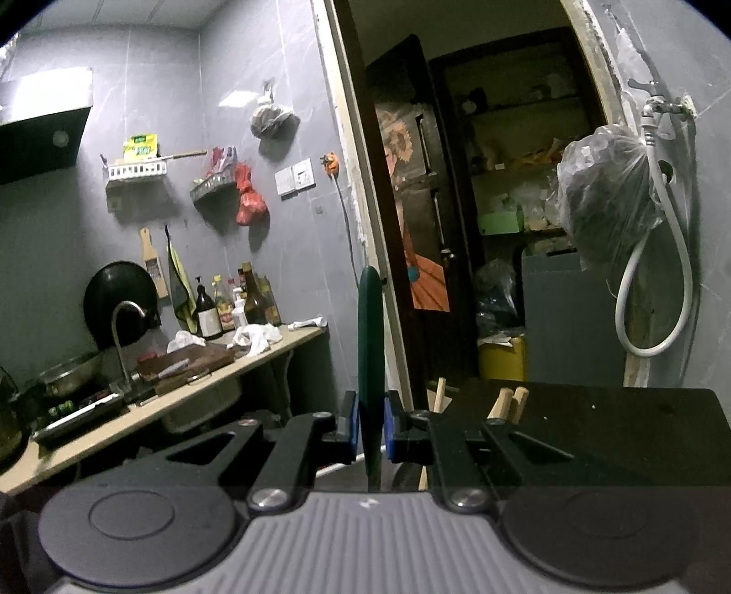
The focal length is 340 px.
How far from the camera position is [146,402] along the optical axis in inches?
29.18

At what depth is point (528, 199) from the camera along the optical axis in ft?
5.84

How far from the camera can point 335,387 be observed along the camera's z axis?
1.23 m

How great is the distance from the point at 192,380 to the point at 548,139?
80.54 inches

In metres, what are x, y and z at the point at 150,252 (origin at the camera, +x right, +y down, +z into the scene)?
(-0.861, -0.254, 1.113)

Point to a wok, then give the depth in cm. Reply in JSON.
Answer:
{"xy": [116, 297], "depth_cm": 93.5}

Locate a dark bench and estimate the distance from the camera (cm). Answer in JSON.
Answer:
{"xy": [617, 434], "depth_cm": 35.0}

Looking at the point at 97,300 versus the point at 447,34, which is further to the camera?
the point at 447,34

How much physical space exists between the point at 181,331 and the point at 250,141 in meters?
0.78

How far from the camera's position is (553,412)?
1.454 feet

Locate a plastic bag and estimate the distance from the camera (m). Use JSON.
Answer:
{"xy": [603, 192], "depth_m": 0.436}

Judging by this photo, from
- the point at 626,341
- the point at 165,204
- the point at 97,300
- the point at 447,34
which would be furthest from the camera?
the point at 447,34

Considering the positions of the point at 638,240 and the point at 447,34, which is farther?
the point at 447,34

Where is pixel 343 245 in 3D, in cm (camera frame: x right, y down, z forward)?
(-8.1, -21.8, 101.1)

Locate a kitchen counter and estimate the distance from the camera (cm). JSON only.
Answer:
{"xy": [177, 397], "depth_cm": 76.1}

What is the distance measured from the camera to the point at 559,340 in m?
1.05

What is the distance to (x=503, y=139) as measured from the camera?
1.71 meters

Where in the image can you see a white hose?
(686,274)

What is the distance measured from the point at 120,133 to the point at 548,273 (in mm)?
1700

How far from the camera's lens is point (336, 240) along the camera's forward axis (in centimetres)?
102.0

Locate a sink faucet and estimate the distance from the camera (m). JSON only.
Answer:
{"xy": [114, 329], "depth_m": 0.903}

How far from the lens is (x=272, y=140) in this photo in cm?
104.1

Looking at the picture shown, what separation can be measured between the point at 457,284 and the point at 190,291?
4.096 ft
